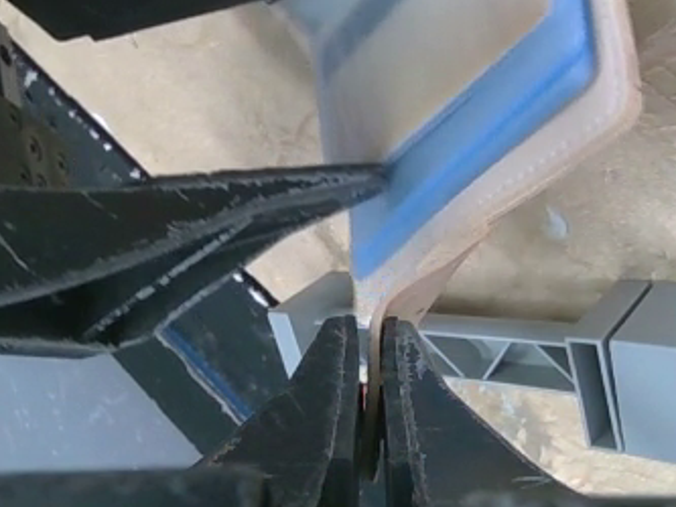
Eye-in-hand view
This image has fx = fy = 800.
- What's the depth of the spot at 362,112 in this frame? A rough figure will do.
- 21 cm
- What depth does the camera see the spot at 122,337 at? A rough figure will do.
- 20 cm
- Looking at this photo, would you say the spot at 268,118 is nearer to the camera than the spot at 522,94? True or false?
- false
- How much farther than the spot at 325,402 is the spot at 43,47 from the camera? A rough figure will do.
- 24 cm
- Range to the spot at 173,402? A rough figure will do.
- 37 cm
